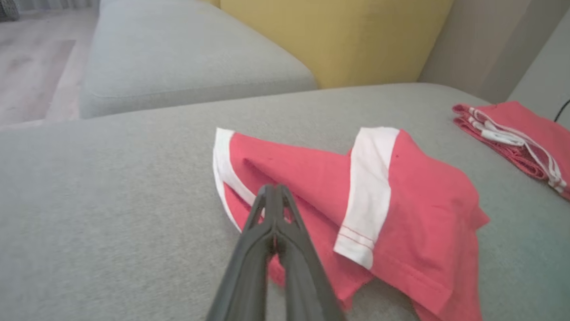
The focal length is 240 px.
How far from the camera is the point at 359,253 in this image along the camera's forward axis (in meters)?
0.149

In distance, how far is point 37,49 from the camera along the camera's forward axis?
58.55 inches

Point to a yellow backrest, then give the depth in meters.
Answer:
[332,27], 0.634 meters

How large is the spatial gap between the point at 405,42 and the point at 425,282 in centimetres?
64.7

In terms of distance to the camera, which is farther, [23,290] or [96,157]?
[96,157]

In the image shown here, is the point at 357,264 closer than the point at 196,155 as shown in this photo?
Yes

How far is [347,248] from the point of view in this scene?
0.493 ft

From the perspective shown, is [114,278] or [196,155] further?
[196,155]

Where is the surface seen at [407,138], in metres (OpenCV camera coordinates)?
(0.114, -0.020, 0.230)

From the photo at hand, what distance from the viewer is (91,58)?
56.0 cm

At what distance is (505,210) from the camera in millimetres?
267

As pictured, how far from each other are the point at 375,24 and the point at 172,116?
503mm

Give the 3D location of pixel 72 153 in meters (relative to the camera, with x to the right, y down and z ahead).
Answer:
(-0.232, -0.008, 0.247)

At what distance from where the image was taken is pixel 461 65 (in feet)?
2.244

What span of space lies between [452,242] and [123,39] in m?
0.813

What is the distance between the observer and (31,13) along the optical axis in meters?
2.237

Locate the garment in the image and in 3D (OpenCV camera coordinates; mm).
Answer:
(417, 201), at (101, 31, 186)

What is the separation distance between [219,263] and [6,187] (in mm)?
221

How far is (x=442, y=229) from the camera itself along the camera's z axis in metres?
0.168
